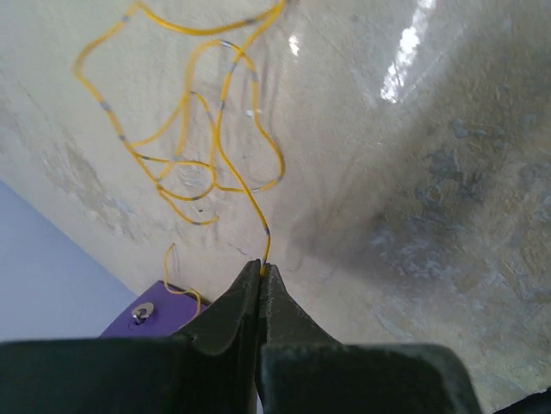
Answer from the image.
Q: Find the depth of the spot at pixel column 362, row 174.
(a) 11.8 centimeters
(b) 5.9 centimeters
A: (a) 11.8 centimeters
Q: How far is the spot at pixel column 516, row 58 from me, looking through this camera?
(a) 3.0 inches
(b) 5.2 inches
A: (a) 3.0 inches
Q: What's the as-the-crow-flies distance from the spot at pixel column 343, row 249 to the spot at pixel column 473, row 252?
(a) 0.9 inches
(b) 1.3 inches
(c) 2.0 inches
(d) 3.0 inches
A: (c) 2.0 inches
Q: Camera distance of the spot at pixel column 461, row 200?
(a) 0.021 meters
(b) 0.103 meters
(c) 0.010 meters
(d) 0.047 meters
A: (b) 0.103 meters
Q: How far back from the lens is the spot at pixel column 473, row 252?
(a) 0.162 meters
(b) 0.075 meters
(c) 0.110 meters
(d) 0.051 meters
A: (c) 0.110 meters
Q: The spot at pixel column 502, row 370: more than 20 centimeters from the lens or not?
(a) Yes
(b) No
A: (b) No
